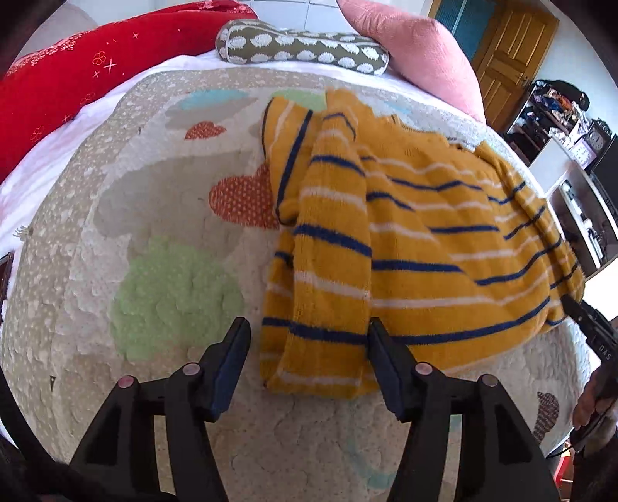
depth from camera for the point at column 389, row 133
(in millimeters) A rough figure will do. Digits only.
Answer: 188
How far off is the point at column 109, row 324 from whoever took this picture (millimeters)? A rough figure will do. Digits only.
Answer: 110
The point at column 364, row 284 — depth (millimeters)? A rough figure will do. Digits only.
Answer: 106
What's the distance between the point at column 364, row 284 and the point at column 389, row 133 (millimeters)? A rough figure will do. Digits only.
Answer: 160
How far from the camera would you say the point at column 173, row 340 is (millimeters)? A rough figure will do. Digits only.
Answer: 117
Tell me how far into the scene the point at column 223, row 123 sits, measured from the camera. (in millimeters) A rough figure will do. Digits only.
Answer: 228
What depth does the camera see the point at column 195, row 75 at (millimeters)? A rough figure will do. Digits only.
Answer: 283
